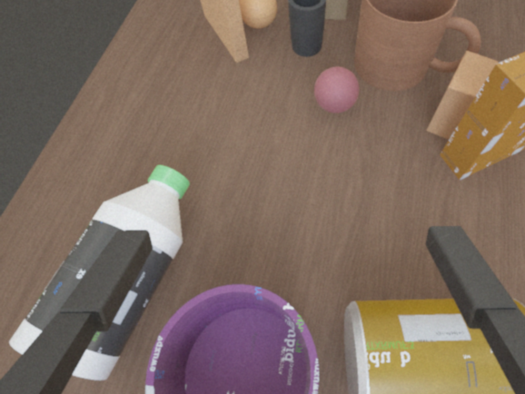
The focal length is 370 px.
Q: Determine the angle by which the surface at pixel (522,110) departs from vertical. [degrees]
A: 0 degrees
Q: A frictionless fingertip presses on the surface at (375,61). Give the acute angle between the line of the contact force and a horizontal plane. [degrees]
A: 1 degree
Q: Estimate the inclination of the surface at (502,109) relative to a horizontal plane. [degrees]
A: 90 degrees
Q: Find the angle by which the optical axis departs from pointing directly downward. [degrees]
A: 26 degrees
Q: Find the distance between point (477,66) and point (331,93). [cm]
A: 12 cm
